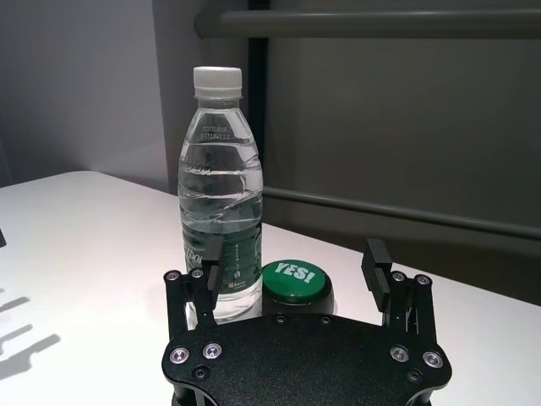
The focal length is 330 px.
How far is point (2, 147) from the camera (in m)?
0.888
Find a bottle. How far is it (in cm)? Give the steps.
Pixel: (221, 175)
Edge pixels: (178, 194), (261, 194)
Apparent span = 261 − 178 = 83 px
Actual span ≈ 5.9 cm
Distance from the camera = focal length × actual span ÷ apparent span = 330 × 5.9 ÷ 83 = 23.5 cm
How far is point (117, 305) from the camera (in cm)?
34.0
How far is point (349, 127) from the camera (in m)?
0.828
